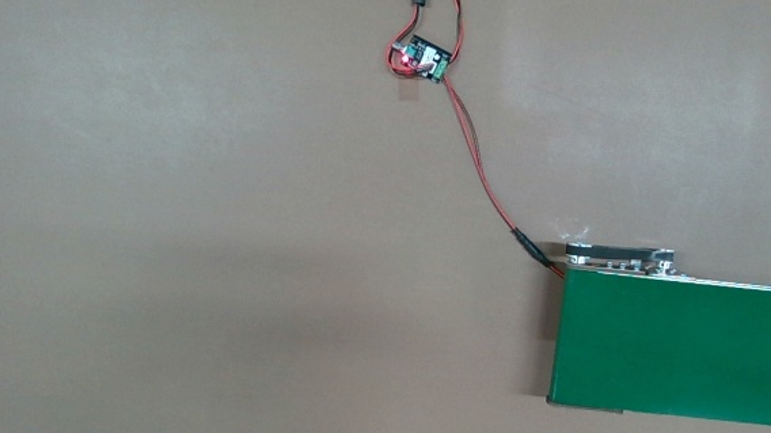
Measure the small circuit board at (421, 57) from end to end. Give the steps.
Physical size ≈ 5.3 cm
Endpoints: (403, 48), (445, 69)
Size in pixels = √((445 − 403)² + (69 − 48)²) = 47 px
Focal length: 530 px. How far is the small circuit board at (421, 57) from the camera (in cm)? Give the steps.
Distance from the camera = focal length × physical size / size in pixels = 530 × 5.3 / 47 = 59.8 cm
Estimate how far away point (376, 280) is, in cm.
63.1
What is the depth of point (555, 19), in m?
0.574
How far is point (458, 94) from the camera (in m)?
0.592
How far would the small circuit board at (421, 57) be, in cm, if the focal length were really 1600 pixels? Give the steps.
Distance from the camera = focal length × physical size / size in pixels = 1600 × 5.3 / 47 = 180.4 cm
